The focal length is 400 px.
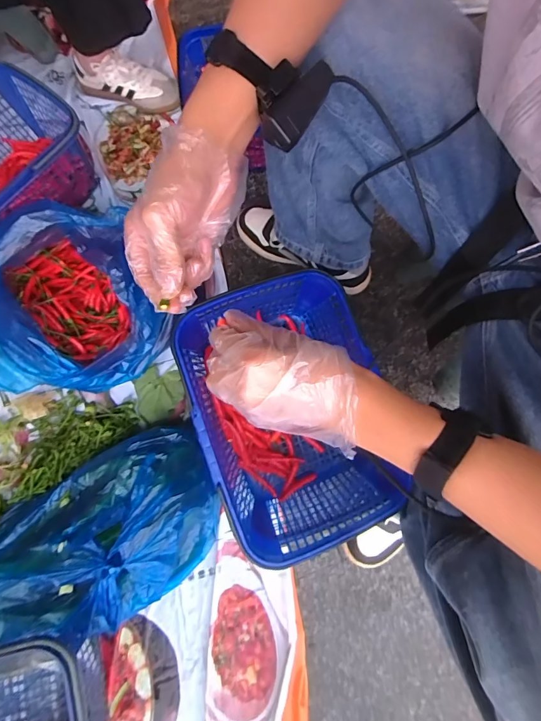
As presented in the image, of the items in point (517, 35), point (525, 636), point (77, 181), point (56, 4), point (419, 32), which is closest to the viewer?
point (517, 35)

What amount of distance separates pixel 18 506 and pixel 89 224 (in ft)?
1.470

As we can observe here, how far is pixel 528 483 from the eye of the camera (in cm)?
25.7

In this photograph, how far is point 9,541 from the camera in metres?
0.607

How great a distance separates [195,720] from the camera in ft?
2.138

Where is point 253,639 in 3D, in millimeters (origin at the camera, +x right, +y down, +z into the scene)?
(-22, 421, 675)

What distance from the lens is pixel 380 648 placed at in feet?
2.245

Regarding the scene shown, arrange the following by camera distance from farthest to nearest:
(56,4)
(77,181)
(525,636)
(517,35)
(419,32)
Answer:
(77,181) → (56,4) → (419,32) → (525,636) → (517,35)

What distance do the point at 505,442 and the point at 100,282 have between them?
67.6cm

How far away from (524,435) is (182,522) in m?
0.446

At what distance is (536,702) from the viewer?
262 millimetres

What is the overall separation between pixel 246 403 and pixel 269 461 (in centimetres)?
34.1

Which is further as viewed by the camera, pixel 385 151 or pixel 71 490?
pixel 71 490

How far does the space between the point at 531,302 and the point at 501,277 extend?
2.45 inches

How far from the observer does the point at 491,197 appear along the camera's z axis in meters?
0.382

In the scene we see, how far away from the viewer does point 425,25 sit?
338 millimetres

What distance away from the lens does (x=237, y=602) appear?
68.1cm

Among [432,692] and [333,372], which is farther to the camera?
[432,692]

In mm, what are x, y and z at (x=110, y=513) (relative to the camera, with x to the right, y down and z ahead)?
(-220, 204, 601)

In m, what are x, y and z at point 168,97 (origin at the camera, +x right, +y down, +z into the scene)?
(-0.211, -0.559, 0.793)

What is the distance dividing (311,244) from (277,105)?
35.7cm

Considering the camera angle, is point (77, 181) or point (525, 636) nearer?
point (525, 636)

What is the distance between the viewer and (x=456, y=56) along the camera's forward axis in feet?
1.148
